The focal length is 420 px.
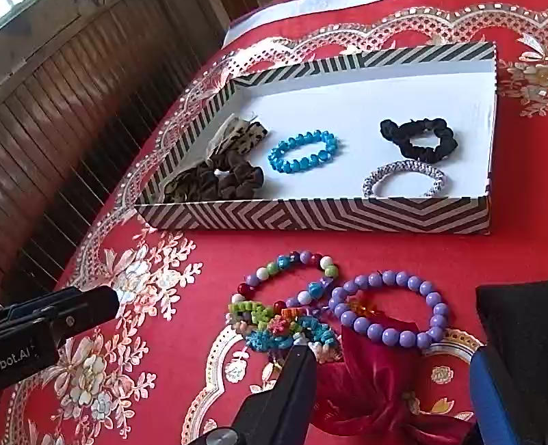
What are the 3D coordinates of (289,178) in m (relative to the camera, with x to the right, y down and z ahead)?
(0.013, -0.040, 0.387)

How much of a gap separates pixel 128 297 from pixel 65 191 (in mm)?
332

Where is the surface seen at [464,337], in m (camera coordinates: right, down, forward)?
(0.107, 0.066, 0.217)

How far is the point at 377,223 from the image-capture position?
28.9 cm

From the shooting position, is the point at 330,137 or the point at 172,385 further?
the point at 330,137

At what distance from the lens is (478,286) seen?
0.703ft

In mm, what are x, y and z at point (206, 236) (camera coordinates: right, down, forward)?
(-62, 13, 388)

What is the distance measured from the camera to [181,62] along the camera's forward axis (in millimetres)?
838

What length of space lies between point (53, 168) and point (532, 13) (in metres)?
0.703

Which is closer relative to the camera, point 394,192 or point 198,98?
point 394,192

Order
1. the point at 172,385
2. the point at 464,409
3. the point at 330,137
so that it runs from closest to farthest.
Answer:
the point at 464,409 → the point at 172,385 → the point at 330,137

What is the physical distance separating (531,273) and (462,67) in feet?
0.850

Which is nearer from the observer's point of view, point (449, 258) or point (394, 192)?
point (449, 258)

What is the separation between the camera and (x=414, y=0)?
0.475 meters

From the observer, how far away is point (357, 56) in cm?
43.9

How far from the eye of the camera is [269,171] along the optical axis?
410 millimetres

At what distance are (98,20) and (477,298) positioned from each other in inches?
29.03

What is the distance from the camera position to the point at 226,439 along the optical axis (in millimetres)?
77

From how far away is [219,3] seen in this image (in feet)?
2.884

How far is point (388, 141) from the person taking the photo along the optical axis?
1.188 ft

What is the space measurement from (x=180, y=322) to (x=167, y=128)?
363 millimetres

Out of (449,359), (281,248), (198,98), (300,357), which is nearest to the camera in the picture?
(300,357)

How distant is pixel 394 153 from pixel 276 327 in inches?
7.27
